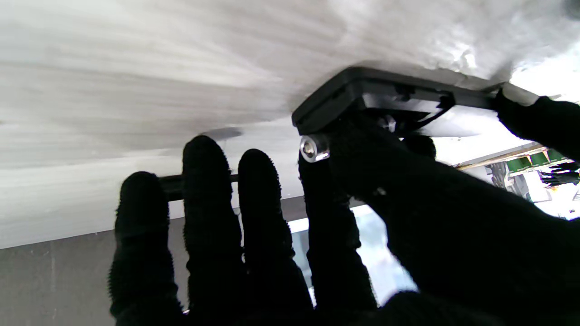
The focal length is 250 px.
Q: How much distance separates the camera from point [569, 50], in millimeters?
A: I'd say 99 millimeters.
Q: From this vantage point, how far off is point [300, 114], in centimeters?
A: 8.6 centimeters, roughly.
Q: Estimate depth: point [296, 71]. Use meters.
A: Maybe 0.071 meters.
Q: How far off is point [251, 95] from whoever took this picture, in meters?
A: Somewhere near 0.078 meters.
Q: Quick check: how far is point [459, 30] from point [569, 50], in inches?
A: I'd say 3.0 inches.
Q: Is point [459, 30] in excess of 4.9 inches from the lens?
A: No.
